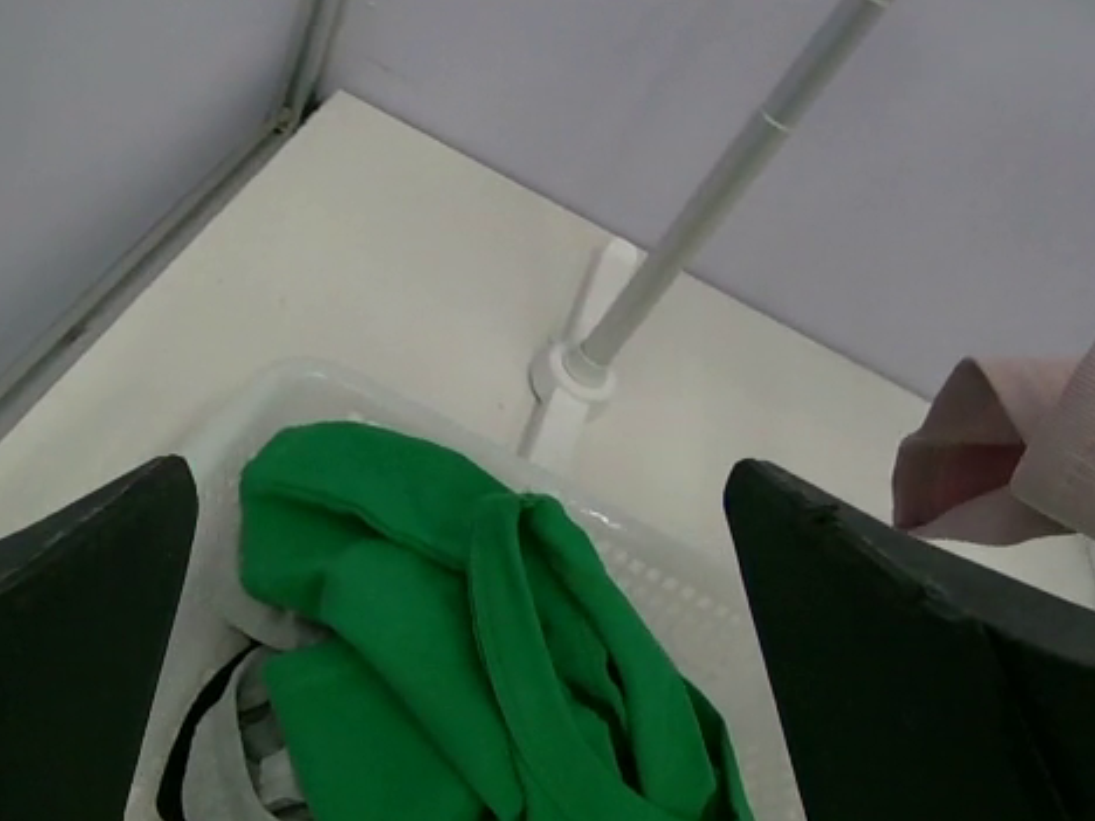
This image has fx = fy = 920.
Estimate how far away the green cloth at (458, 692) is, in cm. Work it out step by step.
Physical size ≈ 14.3 cm
Edge pixels: (287, 744), (650, 635)
Size in pixels = sqrt((650 - 287)^2 + (744 - 635)^2) = 379 px
Depth = focal length * physical size / size in pixels = 920 * 14.3 / 379 = 34.7 cm
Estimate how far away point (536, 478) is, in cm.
47.2
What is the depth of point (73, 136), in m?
0.504
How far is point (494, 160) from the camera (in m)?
0.844
